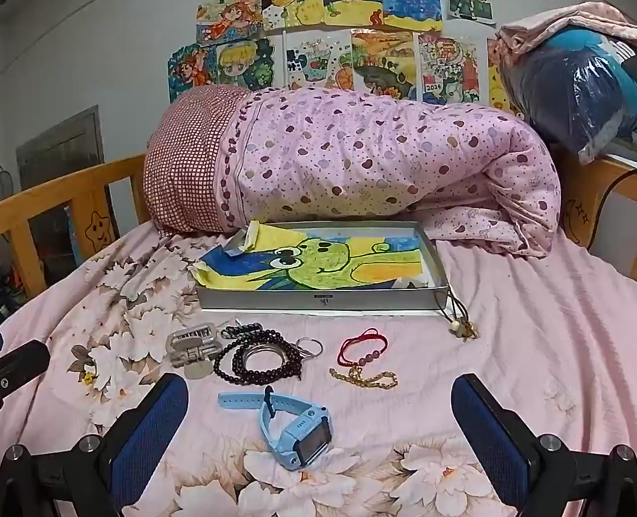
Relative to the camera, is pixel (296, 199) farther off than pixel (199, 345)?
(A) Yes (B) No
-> (A) Yes
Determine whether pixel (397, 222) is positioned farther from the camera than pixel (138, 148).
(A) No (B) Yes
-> (A) No
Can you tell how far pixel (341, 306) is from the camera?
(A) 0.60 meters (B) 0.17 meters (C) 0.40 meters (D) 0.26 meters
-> (C) 0.40 meters
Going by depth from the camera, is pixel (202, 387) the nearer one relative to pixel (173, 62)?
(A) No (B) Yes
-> (B) Yes
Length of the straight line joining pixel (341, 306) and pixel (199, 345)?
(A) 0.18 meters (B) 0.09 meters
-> (A) 0.18 meters
